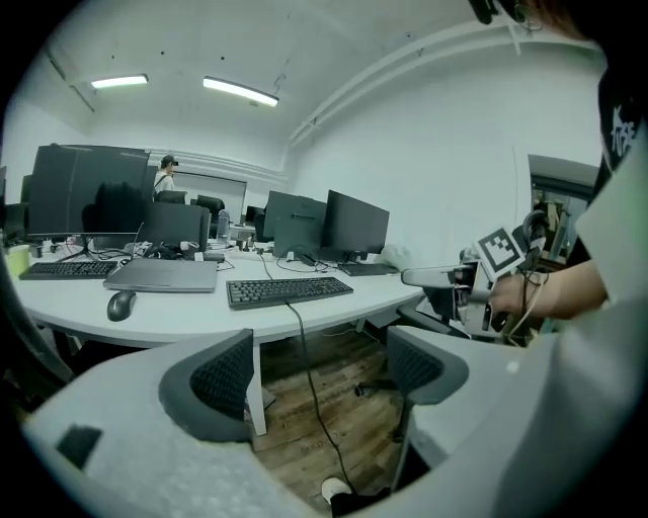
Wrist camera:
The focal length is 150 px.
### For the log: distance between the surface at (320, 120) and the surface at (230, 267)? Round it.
Best guess: 10 feet.

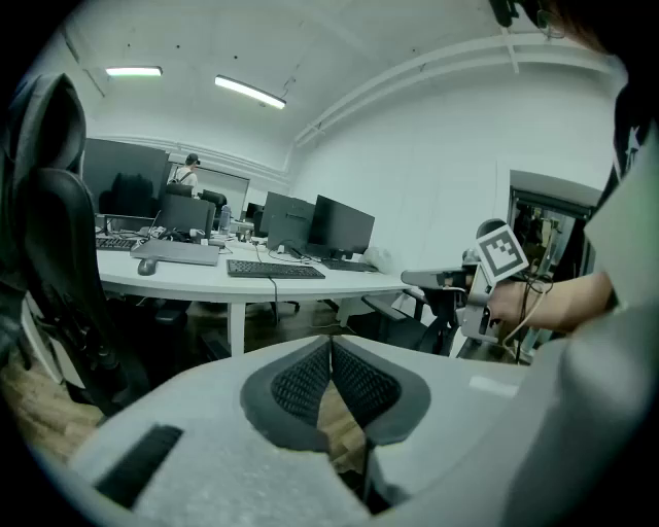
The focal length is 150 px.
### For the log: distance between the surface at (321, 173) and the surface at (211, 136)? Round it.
Best guess: 8 feet.

